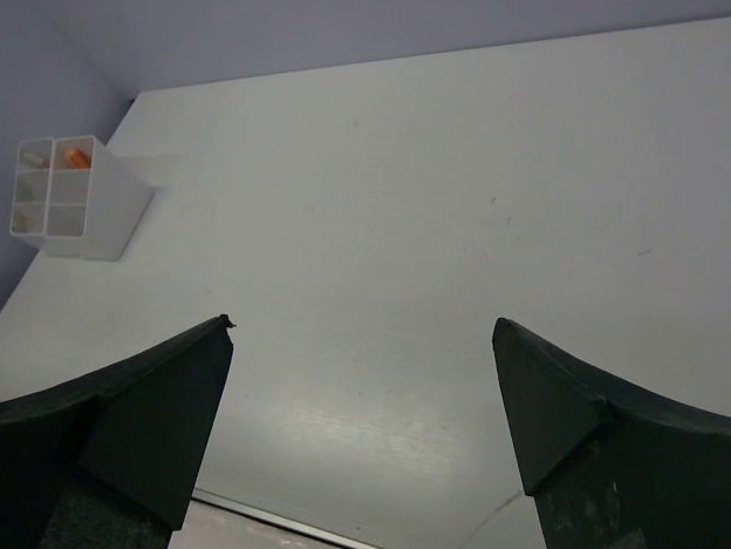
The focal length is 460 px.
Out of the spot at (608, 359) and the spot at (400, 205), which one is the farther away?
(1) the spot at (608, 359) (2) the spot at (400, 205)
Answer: 2
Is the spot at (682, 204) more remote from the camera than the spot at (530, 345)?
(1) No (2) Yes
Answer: 2
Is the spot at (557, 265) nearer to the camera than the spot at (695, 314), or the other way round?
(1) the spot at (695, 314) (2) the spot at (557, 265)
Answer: 1
